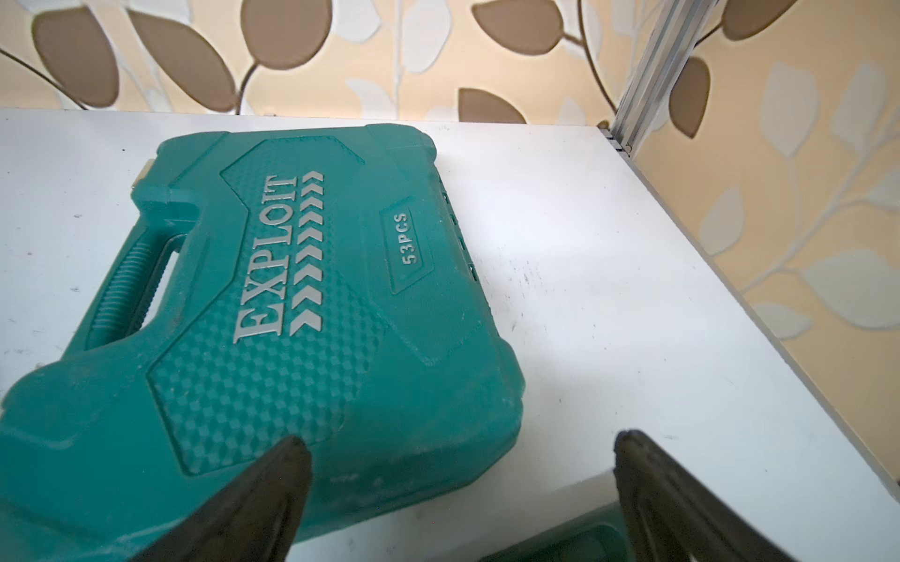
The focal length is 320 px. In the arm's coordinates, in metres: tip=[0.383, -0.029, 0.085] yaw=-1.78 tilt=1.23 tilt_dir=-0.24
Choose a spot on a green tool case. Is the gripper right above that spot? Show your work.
Green tool case: at (320, 330)
Where the gripper would land: (454, 510)
Error right in the image ≈ -0.064 m
Error up in the image ≈ 0.051 m
Image right, in the arm's axes = (cos(yaw), sin(yaw)) = (cos(-1.78), sin(-1.78)) = (-0.208, -0.978)
Image up, in the arm's axes = (-sin(yaw), cos(yaw)) = (0.978, -0.208)
Move = error right × image right + error up × image up = -0.064 × (-0.208, -0.978) + 0.051 × (0.978, -0.208) = (0.063, 0.052) m
Target = tip + move = (0.383, -0.029) + (0.063, 0.052) = (0.446, 0.023) m
Distance to move = √(0.063² + 0.052²) = 0.082 m
Lined up (within 0.02 m)? 0.082 ≥ 0.02, so no
